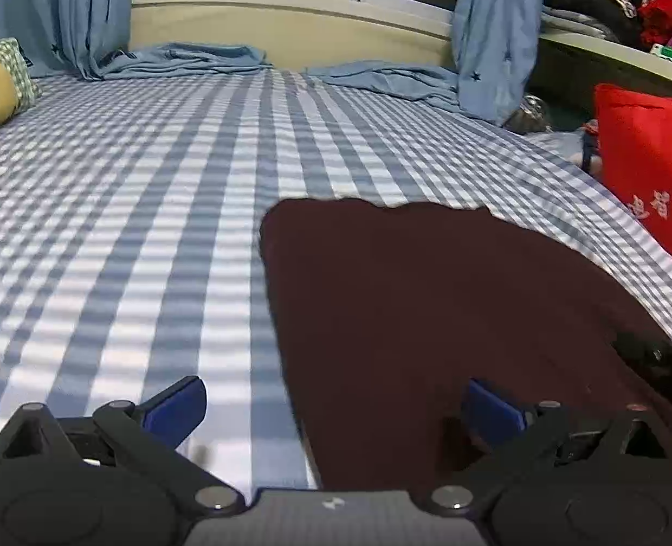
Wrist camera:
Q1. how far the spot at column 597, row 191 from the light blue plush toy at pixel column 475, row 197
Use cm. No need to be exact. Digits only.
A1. not in frame

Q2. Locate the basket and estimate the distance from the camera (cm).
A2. can't see any basket

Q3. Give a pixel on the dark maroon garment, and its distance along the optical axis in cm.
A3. column 428, row 308, 26 cm

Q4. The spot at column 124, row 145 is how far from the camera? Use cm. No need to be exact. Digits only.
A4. 51

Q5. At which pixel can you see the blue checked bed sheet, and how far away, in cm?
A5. column 124, row 210, 37 cm

